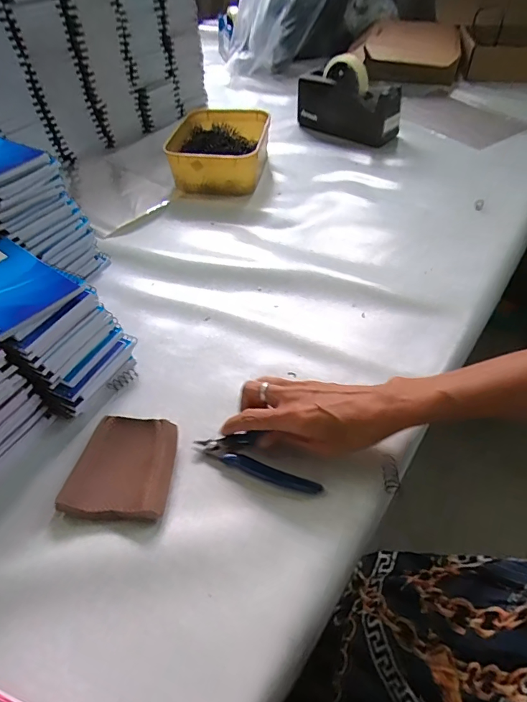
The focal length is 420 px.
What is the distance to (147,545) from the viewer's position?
1.092 feet

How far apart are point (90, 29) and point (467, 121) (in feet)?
2.534

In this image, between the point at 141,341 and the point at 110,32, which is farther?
the point at 110,32

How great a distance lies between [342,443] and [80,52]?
83.9 centimetres

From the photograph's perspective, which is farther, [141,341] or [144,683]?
[141,341]

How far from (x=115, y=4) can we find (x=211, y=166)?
38.7 cm

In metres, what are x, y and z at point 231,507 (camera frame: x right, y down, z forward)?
(-0.026, 0.129, 0.351)

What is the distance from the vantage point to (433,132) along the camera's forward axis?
2.875 ft

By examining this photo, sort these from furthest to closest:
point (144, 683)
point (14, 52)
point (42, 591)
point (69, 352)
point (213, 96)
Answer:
point (213, 96) > point (14, 52) > point (69, 352) > point (42, 591) > point (144, 683)

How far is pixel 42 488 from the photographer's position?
0.383 meters

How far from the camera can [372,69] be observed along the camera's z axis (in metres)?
1.019

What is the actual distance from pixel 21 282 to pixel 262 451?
0.271m

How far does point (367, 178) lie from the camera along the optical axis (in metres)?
0.743

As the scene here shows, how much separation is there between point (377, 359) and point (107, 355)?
29.2 cm

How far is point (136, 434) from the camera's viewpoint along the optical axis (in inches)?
15.17

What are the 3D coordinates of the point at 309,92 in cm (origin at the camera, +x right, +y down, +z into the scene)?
(9.3, -52.6, 86.1)

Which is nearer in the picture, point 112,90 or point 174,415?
point 174,415

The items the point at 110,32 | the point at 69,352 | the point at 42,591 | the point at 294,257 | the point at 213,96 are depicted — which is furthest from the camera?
the point at 213,96

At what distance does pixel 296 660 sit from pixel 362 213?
0.592m

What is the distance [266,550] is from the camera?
1.064 ft

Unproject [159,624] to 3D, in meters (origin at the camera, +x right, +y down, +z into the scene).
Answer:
(-0.074, 0.195, 0.301)

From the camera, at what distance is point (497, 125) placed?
87.3 cm

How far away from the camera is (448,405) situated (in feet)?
1.108
